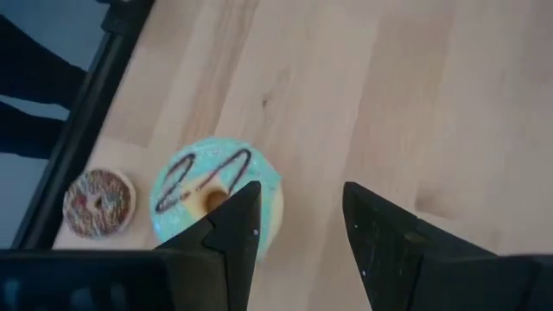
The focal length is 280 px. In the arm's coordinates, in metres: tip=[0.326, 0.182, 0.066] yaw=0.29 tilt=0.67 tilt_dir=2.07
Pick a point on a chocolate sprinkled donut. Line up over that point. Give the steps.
Chocolate sprinkled donut: pixel (99, 203)
Going straight down, the gripper lands at: (311, 217)
Offset right in the picture ≈ -0.140 m
Offset up in the picture ≈ 0.009 m
Picture right, in the arm's axes = (cos(yaw), sin(yaw)) = (cos(0.29), sin(0.29)) = (0.958, 0.286)
Picture up, in the arm's axes = (-sin(yaw), cos(yaw)) = (-0.286, 0.958)
Move = offset right × picture right + offset up × picture up = -0.140 × (0.958, 0.286) + 0.009 × (-0.286, 0.958) = (-0.137, -0.031) m
Goal = tip + move = (0.326, 0.182) + (-0.137, -0.031) = (0.189, 0.151) m
Length of the move = √((-0.137)² + (-0.031)²) = 0.140 m
Lined up already (within 0.02 m)? 0.140 ≥ 0.02, so no
